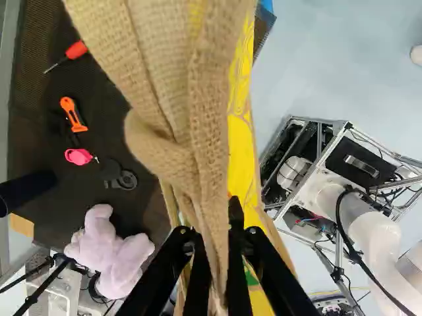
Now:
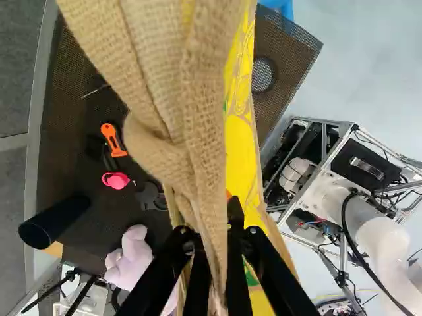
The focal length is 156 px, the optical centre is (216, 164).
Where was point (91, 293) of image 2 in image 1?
[64, 276]
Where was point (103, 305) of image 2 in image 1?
[78, 290]
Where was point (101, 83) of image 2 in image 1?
[59, 57]
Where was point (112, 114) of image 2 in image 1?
[71, 87]
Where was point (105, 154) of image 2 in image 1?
[67, 129]
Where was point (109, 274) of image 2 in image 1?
[68, 249]
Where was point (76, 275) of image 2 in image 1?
[54, 261]
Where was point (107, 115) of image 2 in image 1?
[66, 89]
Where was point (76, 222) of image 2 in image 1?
[43, 201]
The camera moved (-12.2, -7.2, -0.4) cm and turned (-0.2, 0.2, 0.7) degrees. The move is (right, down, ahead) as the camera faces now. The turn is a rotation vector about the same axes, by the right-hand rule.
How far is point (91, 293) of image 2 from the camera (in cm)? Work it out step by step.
Match in image 1: (64, 276)
Lens distortion: too large to triangulate
Depth by eye ~ 71.4 cm
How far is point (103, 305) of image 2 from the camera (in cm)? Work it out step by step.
Match in image 1: (78, 290)
Lens distortion: too large to triangulate
Depth by eye ~ 74.0 cm
